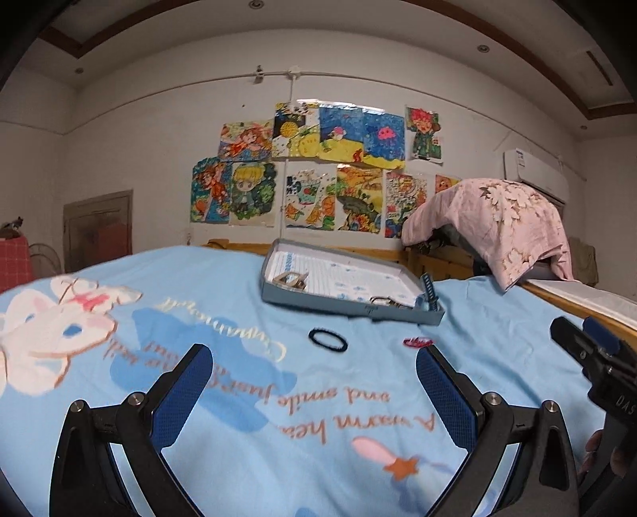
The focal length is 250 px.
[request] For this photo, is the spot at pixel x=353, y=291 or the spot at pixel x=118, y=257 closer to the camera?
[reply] The spot at pixel x=353, y=291 is closer.
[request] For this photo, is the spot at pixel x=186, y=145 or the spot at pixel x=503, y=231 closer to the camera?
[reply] The spot at pixel x=503, y=231 is closer.
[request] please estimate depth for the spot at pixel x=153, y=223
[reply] About 125 centimeters.
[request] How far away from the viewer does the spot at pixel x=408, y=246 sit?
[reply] Looks like 127 centimeters.
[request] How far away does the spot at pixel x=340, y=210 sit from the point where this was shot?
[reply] The spot at pixel x=340, y=210 sits about 127 centimeters away.
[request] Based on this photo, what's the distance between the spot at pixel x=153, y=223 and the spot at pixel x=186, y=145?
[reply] Looks like 52 centimeters.
